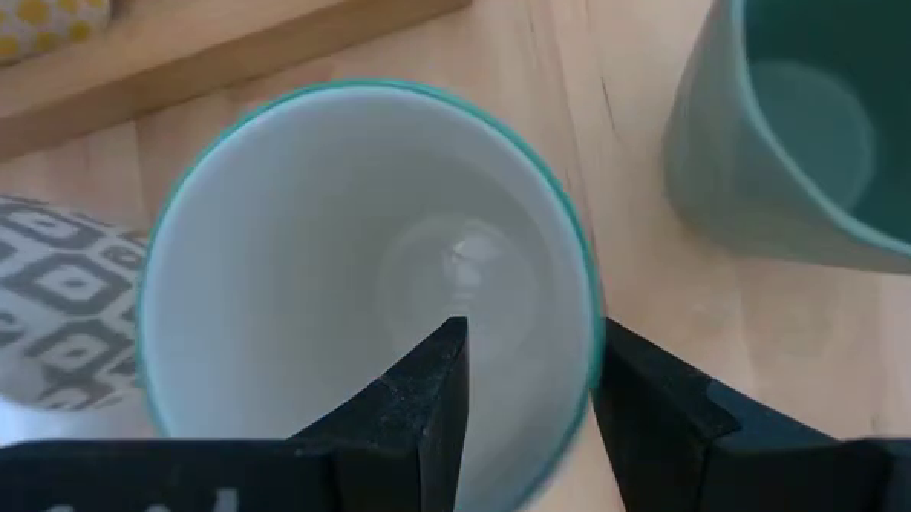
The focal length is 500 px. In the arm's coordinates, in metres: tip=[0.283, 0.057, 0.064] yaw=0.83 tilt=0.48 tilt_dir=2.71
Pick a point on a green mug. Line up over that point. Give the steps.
Green mug: at (821, 140)
Spot straight below the gripper: (545, 319)
Gap right in the picture: about 0.095 m
Gap up in the picture: about 0.062 m
Picture right, in the arm's axes = (cos(yaw), sin(yaw)) = (cos(0.83), sin(0.83)) = (0.675, 0.738)
Picture up, in the arm's axes = (-sin(yaw), cos(yaw)) = (-0.738, 0.675)
Move = gap right * picture right + gap up * picture up = 0.095 * (0.675, 0.738) + 0.062 * (-0.738, 0.675) = (0.018, 0.112) m
Target = tip + move = (0.283, 0.057) + (0.018, 0.112) = (0.301, 0.169) m
Length of the move = sqrt(0.018^2 + 0.112^2) = 0.113 m
Lined up before moving (within 0.02 m)? 0.113 >= 0.02, so no
